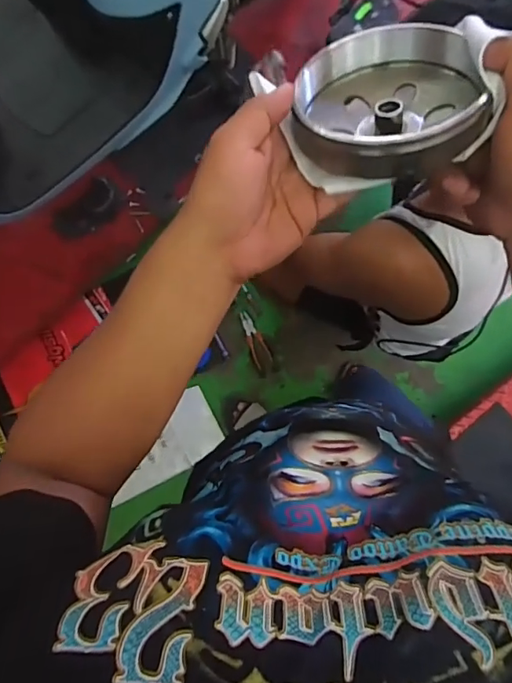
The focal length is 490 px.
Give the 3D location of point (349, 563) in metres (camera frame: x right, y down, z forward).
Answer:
(0.049, 0.117, 0.260)

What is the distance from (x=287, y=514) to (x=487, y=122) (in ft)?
0.918

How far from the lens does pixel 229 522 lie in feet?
0.914

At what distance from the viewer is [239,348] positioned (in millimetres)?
1483

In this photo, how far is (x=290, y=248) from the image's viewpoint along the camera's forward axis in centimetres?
35.5

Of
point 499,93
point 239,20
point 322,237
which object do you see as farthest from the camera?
point 239,20

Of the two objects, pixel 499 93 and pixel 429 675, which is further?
pixel 499 93

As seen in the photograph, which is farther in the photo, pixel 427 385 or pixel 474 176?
pixel 427 385

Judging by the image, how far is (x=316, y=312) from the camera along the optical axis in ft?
3.854

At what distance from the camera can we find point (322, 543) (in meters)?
0.283

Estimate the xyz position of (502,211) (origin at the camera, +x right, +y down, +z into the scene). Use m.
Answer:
(0.168, -0.088, 0.336)

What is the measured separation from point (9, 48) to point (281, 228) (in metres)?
1.167

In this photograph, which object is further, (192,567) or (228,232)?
(228,232)

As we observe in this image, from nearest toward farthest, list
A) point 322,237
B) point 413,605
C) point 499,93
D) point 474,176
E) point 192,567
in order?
1. point 413,605
2. point 192,567
3. point 499,93
4. point 474,176
5. point 322,237

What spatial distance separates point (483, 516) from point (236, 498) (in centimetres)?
14.1

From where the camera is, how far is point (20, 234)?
4.342 feet

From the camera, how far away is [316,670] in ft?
0.672

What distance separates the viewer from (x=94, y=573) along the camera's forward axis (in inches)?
10.28

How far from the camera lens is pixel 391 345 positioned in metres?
1.138

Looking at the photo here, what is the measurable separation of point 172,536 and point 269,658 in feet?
0.284

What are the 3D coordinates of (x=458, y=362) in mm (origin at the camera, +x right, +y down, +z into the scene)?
(592, 61, 1442)

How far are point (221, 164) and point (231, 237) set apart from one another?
46 millimetres

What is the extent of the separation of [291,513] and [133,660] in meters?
0.123
